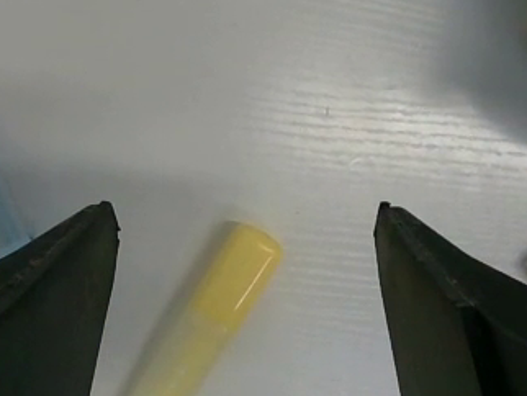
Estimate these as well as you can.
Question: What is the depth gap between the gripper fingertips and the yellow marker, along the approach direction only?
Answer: Estimated 2.4 cm.

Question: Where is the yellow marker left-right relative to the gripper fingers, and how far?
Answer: I'd say 2.8 cm left.

